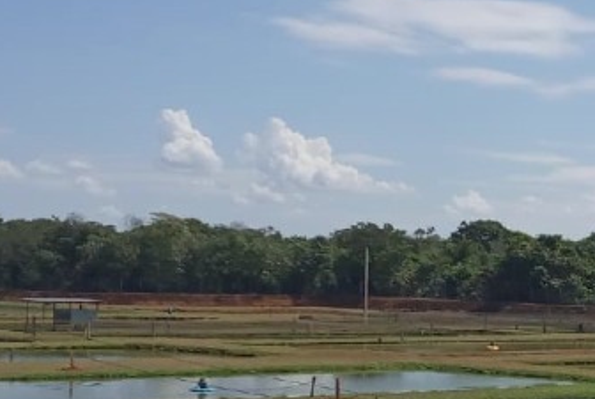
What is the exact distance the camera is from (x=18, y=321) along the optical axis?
74901 millimetres

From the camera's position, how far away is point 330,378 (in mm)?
44403

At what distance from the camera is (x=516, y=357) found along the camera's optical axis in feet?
177

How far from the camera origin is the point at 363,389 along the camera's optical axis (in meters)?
40.6

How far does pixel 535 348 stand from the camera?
203 ft

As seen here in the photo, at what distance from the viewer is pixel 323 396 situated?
35.8 m

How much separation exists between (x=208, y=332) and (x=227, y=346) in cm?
1332

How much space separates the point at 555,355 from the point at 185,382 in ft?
68.6

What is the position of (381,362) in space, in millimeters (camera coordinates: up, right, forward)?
(-6480, 3338, 49760)

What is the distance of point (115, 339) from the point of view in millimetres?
60187

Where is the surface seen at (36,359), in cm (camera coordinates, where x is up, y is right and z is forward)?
(-624, -1017, 4975)

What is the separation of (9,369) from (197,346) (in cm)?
1484

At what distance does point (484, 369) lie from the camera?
4788cm

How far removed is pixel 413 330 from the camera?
75.1m

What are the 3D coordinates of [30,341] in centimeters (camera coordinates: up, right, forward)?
(-643, -1201, 5766)
